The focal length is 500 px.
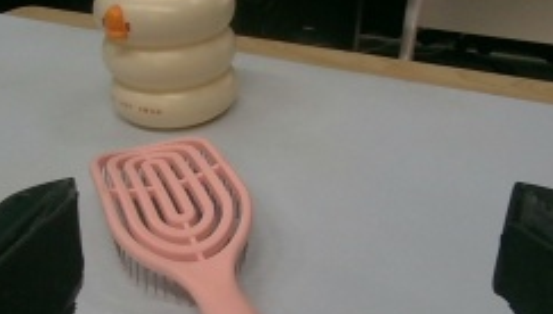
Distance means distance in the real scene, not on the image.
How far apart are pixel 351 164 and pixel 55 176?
0.198 m

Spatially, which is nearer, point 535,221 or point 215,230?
point 535,221

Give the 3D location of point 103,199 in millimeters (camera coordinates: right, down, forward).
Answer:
(-88, 22, 246)

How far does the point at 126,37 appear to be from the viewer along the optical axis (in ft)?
1.082

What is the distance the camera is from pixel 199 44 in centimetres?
34.6

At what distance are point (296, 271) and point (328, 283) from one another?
0.057 feet

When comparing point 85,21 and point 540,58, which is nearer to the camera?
point 85,21

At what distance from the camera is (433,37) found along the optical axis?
2062mm

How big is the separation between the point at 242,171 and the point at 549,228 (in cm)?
25.5

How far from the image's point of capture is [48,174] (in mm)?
323

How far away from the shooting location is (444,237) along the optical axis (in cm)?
27.5

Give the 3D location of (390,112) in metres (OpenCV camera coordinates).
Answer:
(0.088, -0.034, 0.399)

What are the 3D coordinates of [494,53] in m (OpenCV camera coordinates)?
(0.865, -0.410, 2.060)

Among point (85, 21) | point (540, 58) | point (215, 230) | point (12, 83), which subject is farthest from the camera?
point (540, 58)

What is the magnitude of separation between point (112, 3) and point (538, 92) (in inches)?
15.02

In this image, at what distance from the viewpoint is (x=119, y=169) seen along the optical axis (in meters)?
0.275

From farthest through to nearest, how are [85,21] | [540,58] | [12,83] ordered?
[540,58] → [85,21] → [12,83]

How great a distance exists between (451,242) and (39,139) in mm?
293

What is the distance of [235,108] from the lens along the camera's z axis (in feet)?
1.326

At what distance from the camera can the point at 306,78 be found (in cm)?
45.7

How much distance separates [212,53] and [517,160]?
8.61 inches

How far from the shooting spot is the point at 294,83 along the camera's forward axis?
1.467 ft
